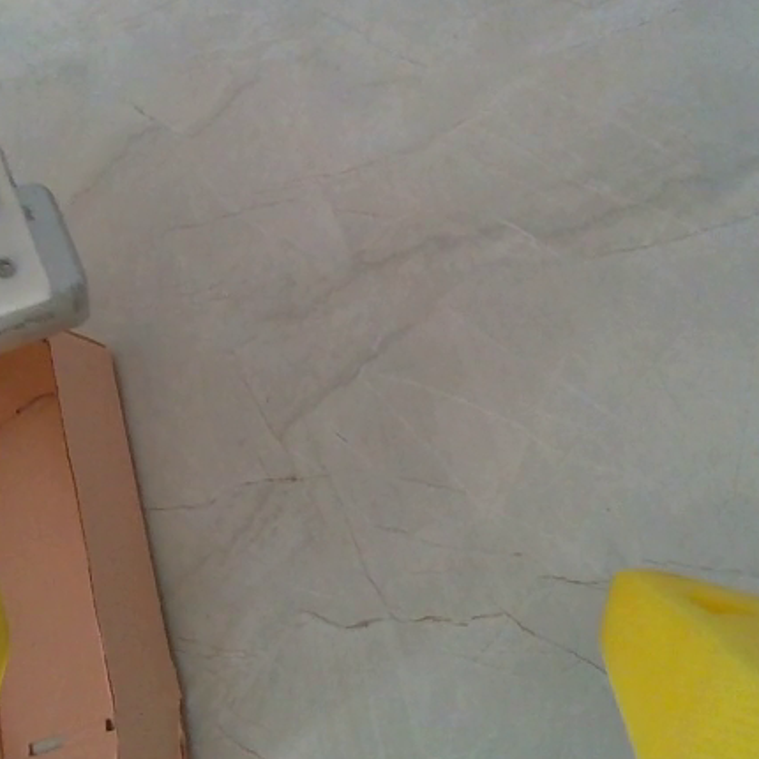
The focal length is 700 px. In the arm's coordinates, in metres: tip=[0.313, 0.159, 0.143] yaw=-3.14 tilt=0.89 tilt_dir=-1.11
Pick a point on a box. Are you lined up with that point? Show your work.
Box: pixel (41, 512)
Where the gripper would land if lowered straight down: (519, 588)
Gap right in the picture ~ -0.204 m
Gap up in the picture ~ 0.032 m
Picture right, in the arm's axes = (cos(yaw), sin(yaw)) = (cos(-3.14), sin(-3.14)) = (-1.000, -0.002)
Picture up, in the arm's axes = (-sin(yaw), cos(yaw)) = (0.002, -1.000)
Move = gap right * picture right + gap up * picture up = -0.204 * (-1.000, -0.002) + 0.032 * (0.002, -1.000) = (0.204, -0.032) m
Target = tip + move = (0.313, 0.159) + (0.204, -0.032) = (0.517, 0.127) m
Length of the move = sqrt(0.204**2 + (-0.032)**2) = 0.206 m
Lined up (within 0.02 m)? 0.206 >= 0.02, so no
